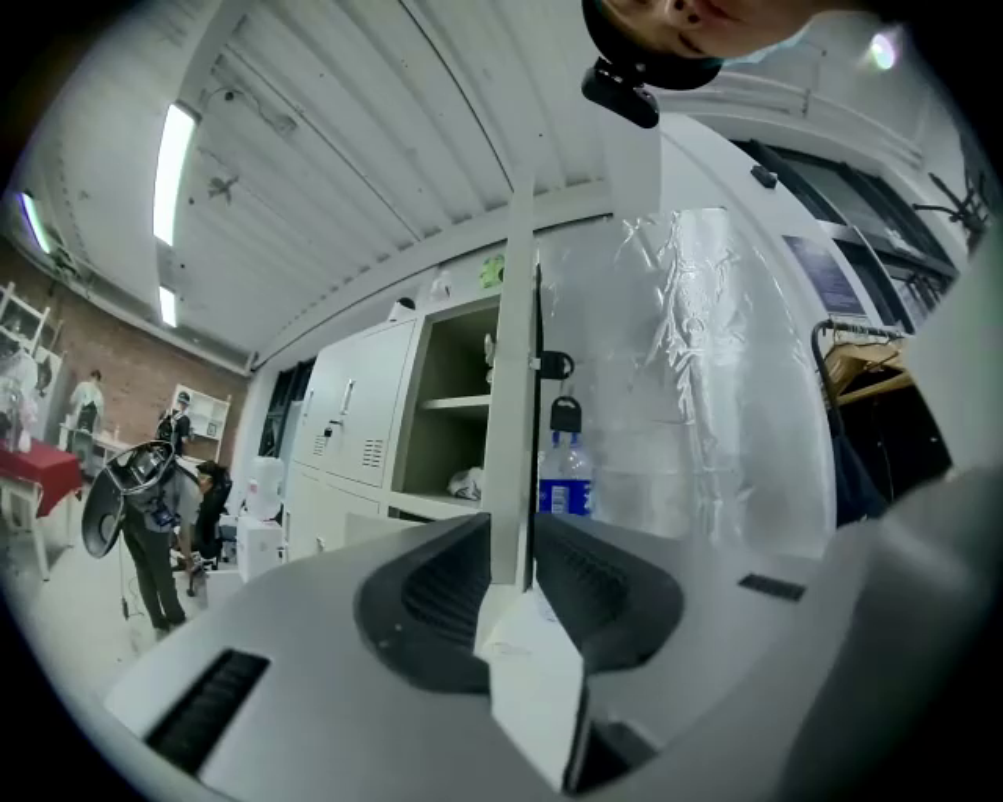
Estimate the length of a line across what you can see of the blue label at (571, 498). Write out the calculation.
Physical size ~ 5.6 cm
Edges: (539, 498), (590, 498)
Apparent size = 590 - 539 = 51 px
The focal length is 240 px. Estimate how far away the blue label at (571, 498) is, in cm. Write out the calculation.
Distance = focal length * physical size / apparent size = 240 * 5.6 / 51 = 26.4 cm
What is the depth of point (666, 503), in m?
0.248
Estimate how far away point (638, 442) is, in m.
0.285
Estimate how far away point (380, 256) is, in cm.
151.1
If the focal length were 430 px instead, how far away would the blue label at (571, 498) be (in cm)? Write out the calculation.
Distance = focal length * physical size / apparent size = 430 * 5.6 / 51 = 47.2 cm
